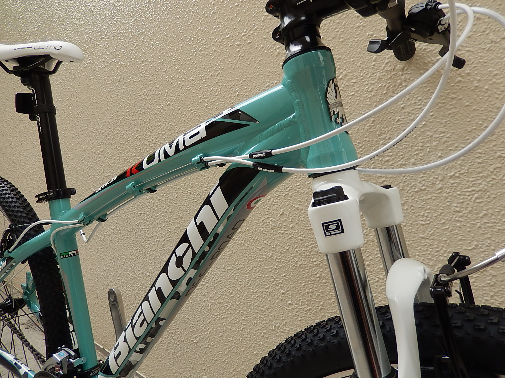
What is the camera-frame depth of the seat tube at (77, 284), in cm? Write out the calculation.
Edges: (60, 199), (85, 370)
Real span parallel to the image plane ≈ 31.6 cm
Span in the image = √((85 - 60)² + (370 - 199)²) = 173 px
Focal length ≈ 360 px
Depth = focal length × real span / span in the image = 360 × 31.6 / 173 = 65.8 cm
